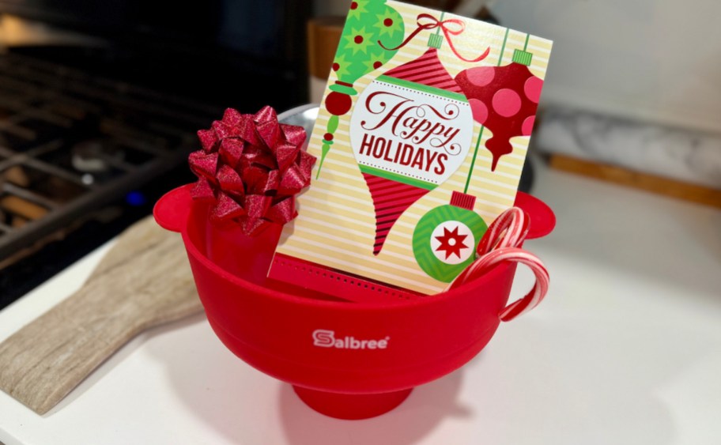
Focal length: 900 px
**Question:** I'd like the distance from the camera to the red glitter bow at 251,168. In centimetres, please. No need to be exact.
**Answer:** 62 centimetres

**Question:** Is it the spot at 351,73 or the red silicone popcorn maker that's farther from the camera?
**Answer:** the spot at 351,73

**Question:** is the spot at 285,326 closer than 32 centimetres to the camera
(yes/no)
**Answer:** no

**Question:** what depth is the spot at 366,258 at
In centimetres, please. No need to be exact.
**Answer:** 65 centimetres

